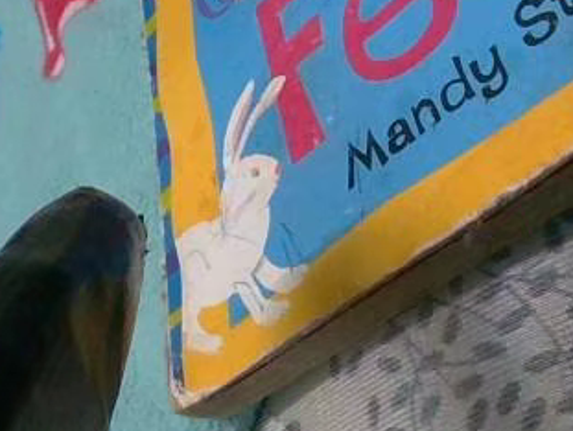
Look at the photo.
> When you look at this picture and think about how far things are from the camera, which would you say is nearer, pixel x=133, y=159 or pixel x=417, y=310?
Pixel x=417, y=310 is the nearer one.
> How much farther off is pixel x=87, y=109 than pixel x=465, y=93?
My estimate is 14.5 cm.
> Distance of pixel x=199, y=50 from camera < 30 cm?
Yes
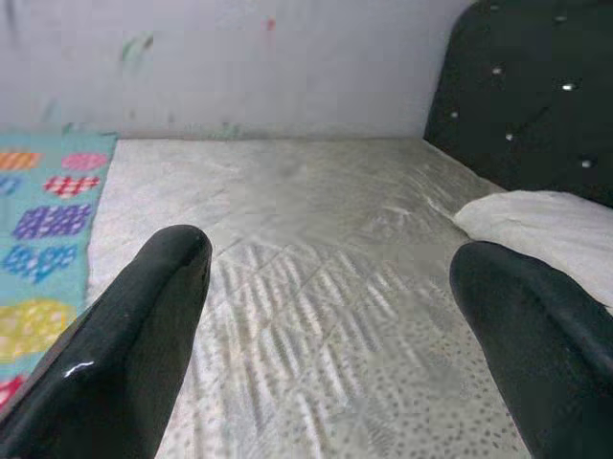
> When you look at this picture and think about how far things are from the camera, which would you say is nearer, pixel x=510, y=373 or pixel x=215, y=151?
Pixel x=510, y=373 is the nearer one.
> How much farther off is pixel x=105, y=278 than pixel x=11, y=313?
My estimate is 9.9 cm.
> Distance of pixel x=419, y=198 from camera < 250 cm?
Yes
